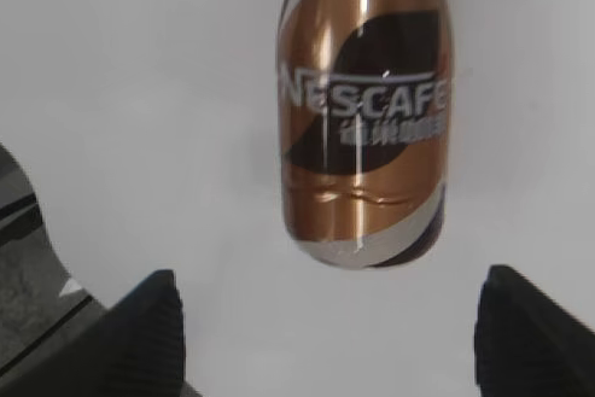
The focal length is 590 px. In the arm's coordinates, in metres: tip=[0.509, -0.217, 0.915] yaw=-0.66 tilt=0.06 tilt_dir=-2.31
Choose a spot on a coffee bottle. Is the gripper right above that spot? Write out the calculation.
Coffee bottle: pixel (363, 87)
Going straight down, the gripper lands at: (324, 145)
Error right in the picture ≈ 0.011 m
Error up in the picture ≈ 0.019 m
Picture right, in the arm's axes = (cos(yaw), sin(yaw)) = (cos(-0.66), sin(-0.66)) = (0.790, -0.613)
Picture up, in the arm's axes = (-sin(yaw), cos(yaw)) = (0.613, 0.790)
Move = error right * picture right + error up * picture up = 0.011 * (0.790, -0.613) + 0.019 * (0.613, 0.790) = (0.020, 0.008) m
New position = tip + move = (0.509, -0.217) + (0.020, 0.008) = (0.529, -0.209) m
Distance to move = sqrt(0.020^2 + 0.008^2) = 0.022 m
Lined up (within 0.02 m)? 0.022 >= 0.02, so no
